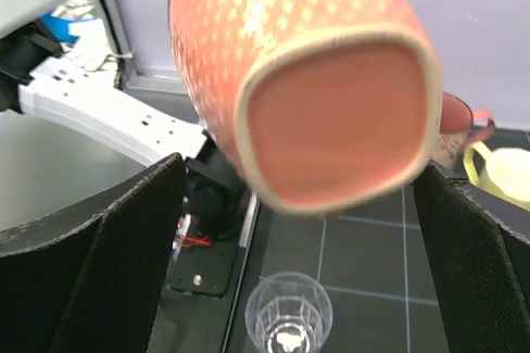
(1) In a depth image where larger numbers mean farther from the camera, which would have the larger value, the pale yellow mug at (515,174) or the pink mug at (305,57)?
Solution: the pale yellow mug
(2) To decrease the gap between the pale yellow mug at (515,174) and the pink mug at (305,57) by moving only the pale yellow mug at (515,174), do I sweep it right or left in the image?
Solution: left
(3) Moving from the pink mug at (305,57) to the pale yellow mug at (515,174), does the horizontal pixel coordinate increase?
Solution: yes
